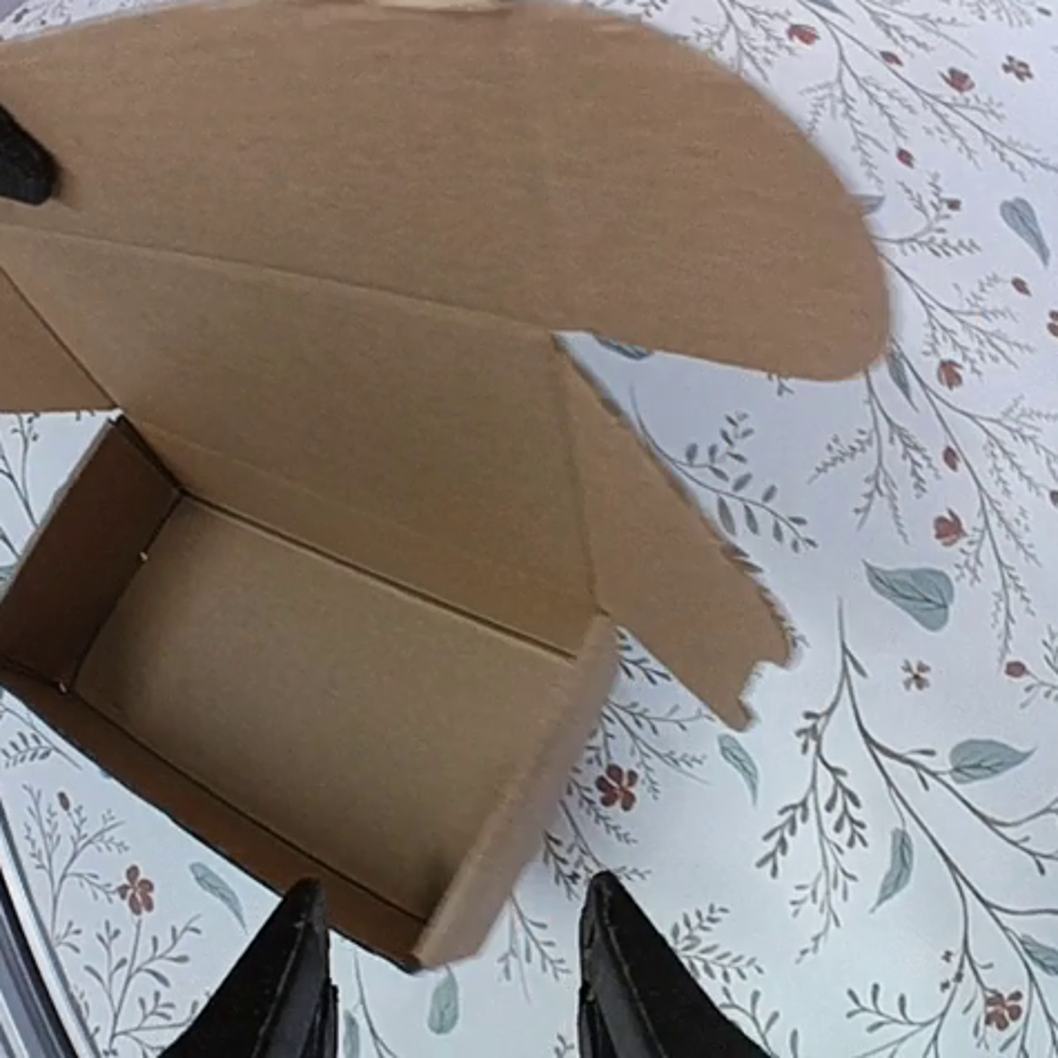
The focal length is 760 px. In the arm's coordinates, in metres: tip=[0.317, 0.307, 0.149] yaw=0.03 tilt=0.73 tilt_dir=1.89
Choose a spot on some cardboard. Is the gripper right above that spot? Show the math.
Cardboard: pixel (319, 595)
Where the gripper would land: (541, 820)
Error right in the image ≈ -0.077 m
Error up in the image ≈ 0.067 m
Image right, in the arm's axes = (cos(yaw), sin(yaw)) = (cos(0.03), sin(0.03)) = (1.000, 0.030)
Image up, in the arm's axes = (-sin(yaw), cos(yaw)) = (-0.030, 1.000)
Move = error right · image right + error up · image up = -0.077 · (1.000, 0.030) + 0.067 · (-0.030, 1.000) = (-0.079, 0.065) m
Target = tip + move = (0.317, 0.307) + (-0.079, 0.065) = (0.238, 0.372) m
Length of the move = √((-0.079)² + 0.065²) = 0.102 m
Lined up (within 0.02 m)? 0.102 ≥ 0.02, so no
